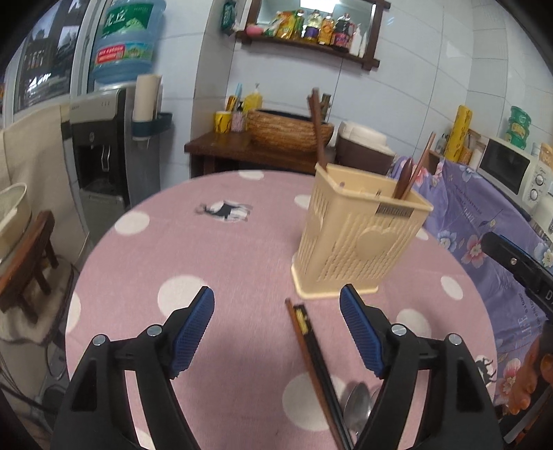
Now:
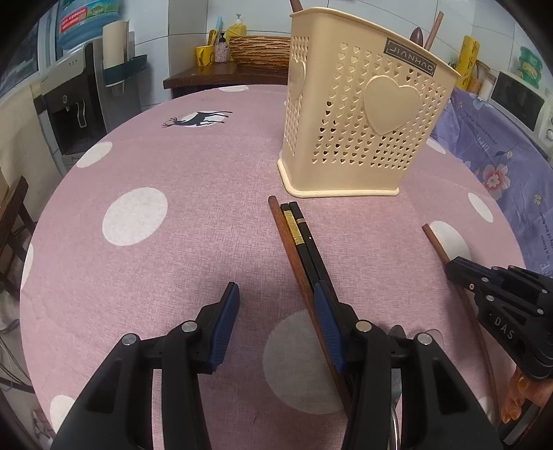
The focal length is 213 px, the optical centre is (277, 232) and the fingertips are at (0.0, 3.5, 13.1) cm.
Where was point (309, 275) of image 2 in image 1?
[311, 354]
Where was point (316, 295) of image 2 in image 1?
[315, 365]
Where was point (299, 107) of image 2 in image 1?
[313, 244]
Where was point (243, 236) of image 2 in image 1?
[269, 326]
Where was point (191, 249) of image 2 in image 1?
[235, 332]
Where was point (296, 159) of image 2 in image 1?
[306, 276]
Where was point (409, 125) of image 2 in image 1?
[387, 251]
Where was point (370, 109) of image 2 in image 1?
[360, 247]
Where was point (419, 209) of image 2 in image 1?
[392, 301]
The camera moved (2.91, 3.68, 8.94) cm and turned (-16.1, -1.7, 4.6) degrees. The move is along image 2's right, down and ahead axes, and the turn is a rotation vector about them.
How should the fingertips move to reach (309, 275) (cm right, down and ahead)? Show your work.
Match in image 1: (311, 354)
Lens distortion: too large to triangulate
Depth by eye ≈ 13.5 cm
Right of the camera = (x - centre x) · depth / focal length = (309 - 277) · 13.5 / 213 = 2.0 cm
Down from the camera = (y - centre y) · depth / focal length = (275 - 232) · 13.5 / 213 = 2.7 cm
Offset = (right, down, depth) - fingertips = (2.0, 2.7, 13.5) - (0.0, 3.5, 13.1) = (2.0, -0.8, 0.4) cm
Between the fingers? maybe
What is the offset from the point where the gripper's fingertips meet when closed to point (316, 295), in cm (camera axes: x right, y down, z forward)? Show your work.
Match in image 1: (315, 365)
Lens distortion: too large to triangulate
Depth by eye ≈ 11.1 cm
Right of the camera = (x - centre x) · depth / focal length = (316 - 277) · 11.1 / 213 = 2.0 cm
Down from the camera = (y - centre y) · depth / focal length = (295 - 232) · 11.1 / 213 = 3.3 cm
Offset = (right, down, depth) - fingertips = (2.0, 3.3, 11.1) - (0.0, 3.5, 13.1) = (2.0, -0.2, -2.0) cm
Between the fingers? maybe
